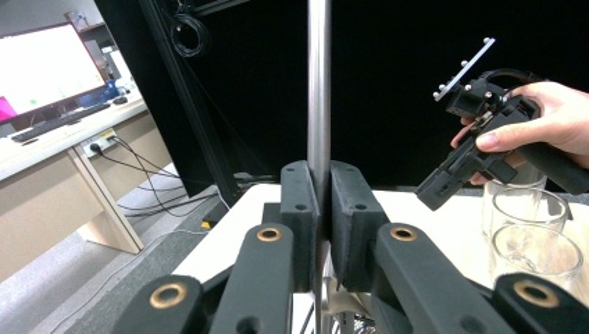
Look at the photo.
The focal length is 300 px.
What's the distance to the spot at <210, 260> from the camera position?
0.52 m
Say which is nearer to the lens: the spot at <171, 238> or the spot at <166, 78>.
The spot at <166, 78>
What is the true 3D distance from the spot at <272, 253> to the spot at <145, 233>?
2.03 m
Estimate the real-world distance between the spot at <289, 41> and the spot at <210, 260>.
0.93 m
Order the spot at <272, 253> and the spot at <145, 233> by distance to the camera: which is closest?
The spot at <272, 253>
How far from the spot at <166, 78> is the spot at <295, 77>?
0.64 m
What is the depth value of the spot at <289, 41>?
1.17 m
